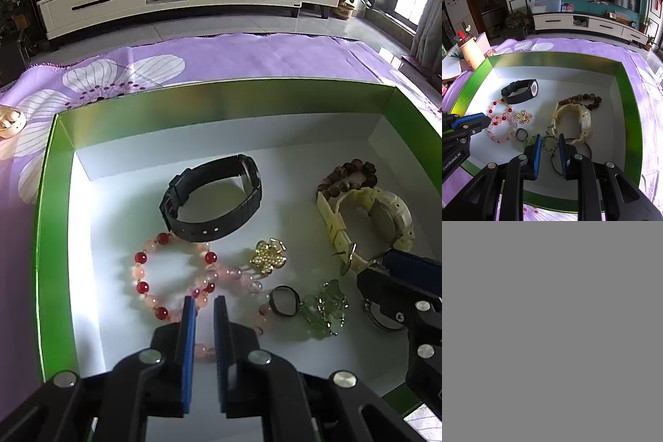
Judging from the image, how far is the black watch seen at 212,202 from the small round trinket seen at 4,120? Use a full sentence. The actual distance between the black watch seen at 212,202 and the small round trinket seen at 4,120 is close to 26.0 cm.
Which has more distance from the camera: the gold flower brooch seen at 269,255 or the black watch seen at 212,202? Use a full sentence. Seen from the camera, of the black watch seen at 212,202 and the gold flower brooch seen at 269,255 the further one is the black watch.
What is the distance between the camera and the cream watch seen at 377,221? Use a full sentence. The distance between the lens and the cream watch seen at 377,221 is 18.6 cm.
